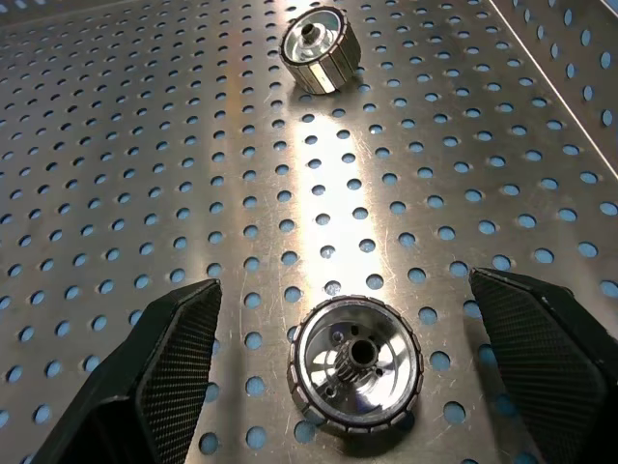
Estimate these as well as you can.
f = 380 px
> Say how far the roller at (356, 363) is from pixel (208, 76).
About 0.180 meters.
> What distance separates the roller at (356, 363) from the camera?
About 0.101 meters.
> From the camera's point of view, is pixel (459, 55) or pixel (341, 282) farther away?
Pixel (459, 55).
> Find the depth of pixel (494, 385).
About 0.114 meters.
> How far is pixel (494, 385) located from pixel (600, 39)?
About 0.140 meters.
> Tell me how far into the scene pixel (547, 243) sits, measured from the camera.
About 0.135 meters.
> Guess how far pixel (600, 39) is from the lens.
About 0.147 meters.
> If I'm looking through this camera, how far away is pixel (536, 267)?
About 0.131 meters.
